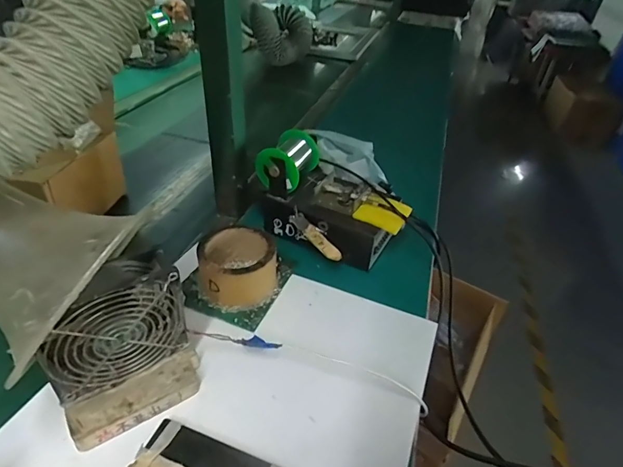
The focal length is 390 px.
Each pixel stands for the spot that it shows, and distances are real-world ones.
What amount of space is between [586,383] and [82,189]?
1730 mm

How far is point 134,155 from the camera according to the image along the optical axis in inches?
35.23

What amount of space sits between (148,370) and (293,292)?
0.644 feet

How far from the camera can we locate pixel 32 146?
0.831 feet

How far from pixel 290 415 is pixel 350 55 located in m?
1.42

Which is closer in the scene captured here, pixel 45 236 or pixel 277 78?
pixel 45 236

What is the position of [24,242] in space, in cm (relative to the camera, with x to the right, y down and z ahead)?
(-21.2, 0.7, 29.1)

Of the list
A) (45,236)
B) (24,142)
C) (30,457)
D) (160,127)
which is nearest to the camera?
(24,142)

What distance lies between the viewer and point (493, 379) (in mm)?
1292

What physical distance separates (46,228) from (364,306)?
354 mm

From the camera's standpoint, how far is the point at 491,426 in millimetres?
1171

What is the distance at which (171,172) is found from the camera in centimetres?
92.3

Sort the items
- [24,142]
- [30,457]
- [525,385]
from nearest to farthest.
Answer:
[24,142] → [30,457] → [525,385]

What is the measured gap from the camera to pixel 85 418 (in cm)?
35.0

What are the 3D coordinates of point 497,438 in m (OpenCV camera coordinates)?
(0.546, 0.601, 1.146)

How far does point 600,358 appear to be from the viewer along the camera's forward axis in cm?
151.0

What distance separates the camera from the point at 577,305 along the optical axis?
167.6 cm

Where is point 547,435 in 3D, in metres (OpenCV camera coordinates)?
(0.732, 0.629, 1.212)

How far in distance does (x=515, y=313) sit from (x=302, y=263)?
1473 millimetres

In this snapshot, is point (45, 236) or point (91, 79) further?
point (45, 236)

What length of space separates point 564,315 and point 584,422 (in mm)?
429

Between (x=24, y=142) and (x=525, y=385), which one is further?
(x=525, y=385)

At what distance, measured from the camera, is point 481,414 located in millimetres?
1185
